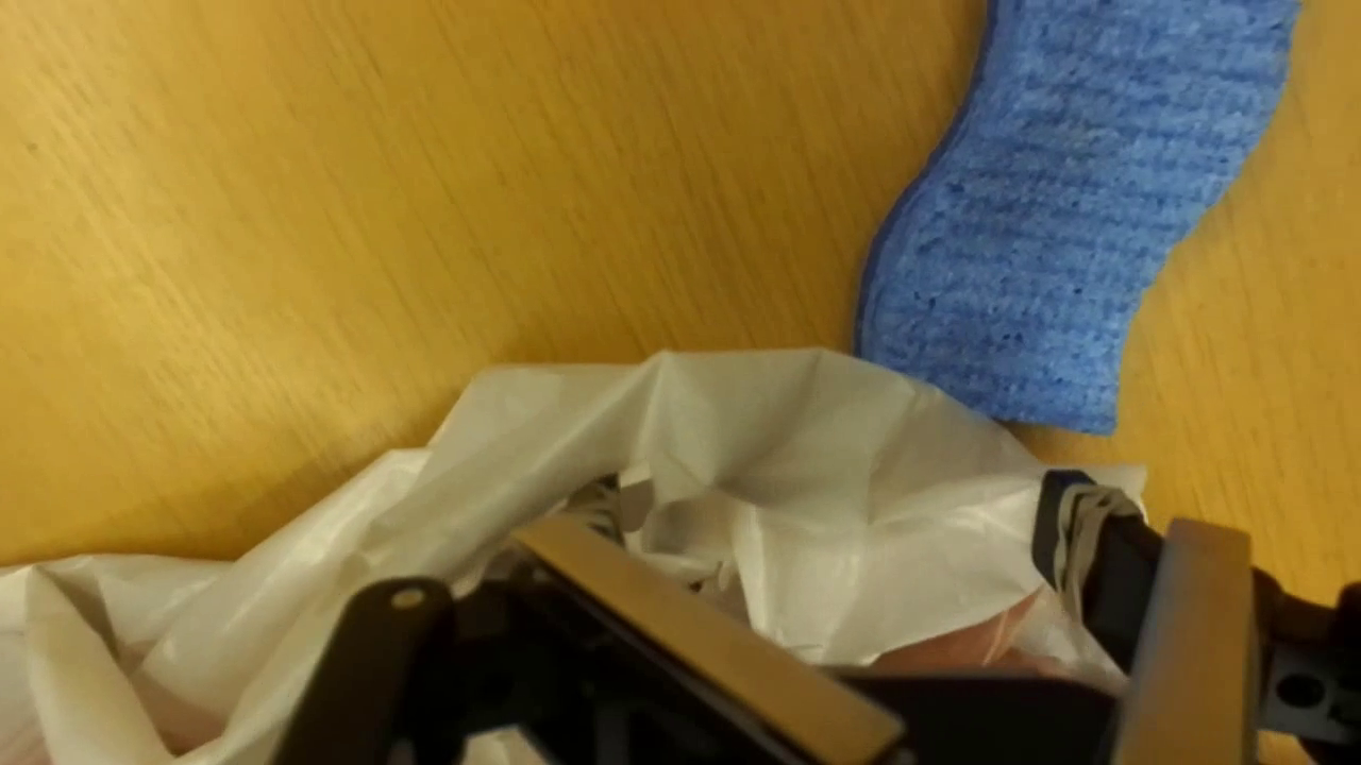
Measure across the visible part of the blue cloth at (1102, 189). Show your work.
Actual size ≈ 6.0 cm
Opposite edges: (953, 118), (1191, 232)
Size in the image = √((1191 - 953)² + (232 - 118)²) = 264 px
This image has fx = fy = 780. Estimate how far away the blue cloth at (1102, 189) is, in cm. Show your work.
Distance = focal length · actual size / size in the image = 780 · 6.0 / 264 = 17.7 cm
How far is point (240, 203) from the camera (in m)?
0.208
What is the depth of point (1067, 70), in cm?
16.9
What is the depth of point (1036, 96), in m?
0.171
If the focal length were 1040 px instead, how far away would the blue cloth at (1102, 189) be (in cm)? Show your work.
Distance = focal length · actual size / size in the image = 1040 · 6.0 / 264 = 23.6 cm
